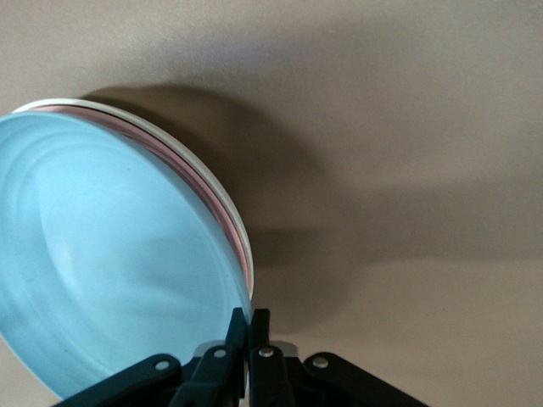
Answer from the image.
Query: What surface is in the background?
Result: A plain beige surface
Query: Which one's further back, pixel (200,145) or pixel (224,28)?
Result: pixel (200,145)
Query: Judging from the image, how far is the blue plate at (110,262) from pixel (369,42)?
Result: 7.2 inches
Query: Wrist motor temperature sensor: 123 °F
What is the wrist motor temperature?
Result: 123 °F
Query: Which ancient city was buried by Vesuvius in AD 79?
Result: Pompeii was buried when Mount Vesuvius erupted in AD 79.
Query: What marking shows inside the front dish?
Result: Faint curved rings run around the inside, near its rim.
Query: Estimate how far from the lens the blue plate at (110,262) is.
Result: 7.7 inches
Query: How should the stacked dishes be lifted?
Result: Grip the rim firmly and lift slowly, keeping the stack level so nothing slides off.
